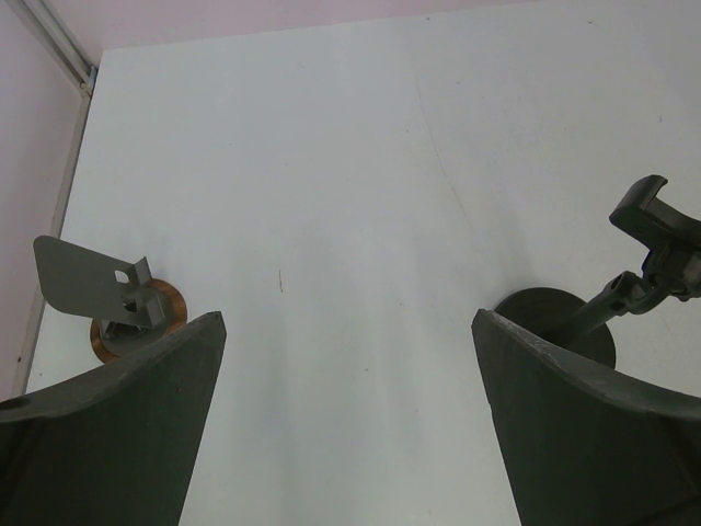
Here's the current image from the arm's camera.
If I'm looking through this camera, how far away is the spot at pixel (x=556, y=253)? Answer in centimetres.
Maybe 42.9 cm.

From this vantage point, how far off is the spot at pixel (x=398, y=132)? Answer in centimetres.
That's 50.6 cm.

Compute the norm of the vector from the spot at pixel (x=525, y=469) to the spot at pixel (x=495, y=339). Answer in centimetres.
3.7 cm or so.

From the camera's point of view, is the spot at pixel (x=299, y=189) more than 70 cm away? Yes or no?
No.

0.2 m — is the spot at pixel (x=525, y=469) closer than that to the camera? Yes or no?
Yes.

